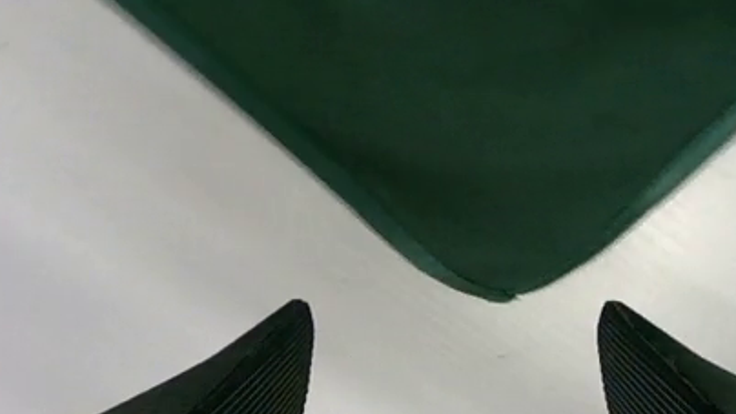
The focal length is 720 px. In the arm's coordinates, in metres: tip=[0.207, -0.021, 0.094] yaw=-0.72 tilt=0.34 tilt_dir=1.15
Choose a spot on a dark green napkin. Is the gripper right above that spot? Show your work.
Dark green napkin: at (501, 6)
Going straight down, the gripper lands at: (484, 142)
Offset right in the picture ≈ 0.003 m
Offset up in the picture ≈ 0.042 m
Picture right, in the arm's axes = (cos(yaw), sin(yaw)) = (cos(-0.72), sin(-0.72)) = (0.752, -0.659)
Picture up, in the arm's axes = (-sin(yaw), cos(yaw)) = (0.659, 0.752)
Move = offset right × picture right + offset up × picture up = 0.003 × (0.752, -0.659) + 0.042 × (0.659, 0.752) = (0.030, 0.030) m
Goal = tip + move = (0.207, -0.021) + (0.030, 0.030) = (0.237, 0.009) m
Length of the move = √(0.030² + 0.030²) = 0.042 m
Lined up (within 0.02 m)? 0.042 ≥ 0.02, so no
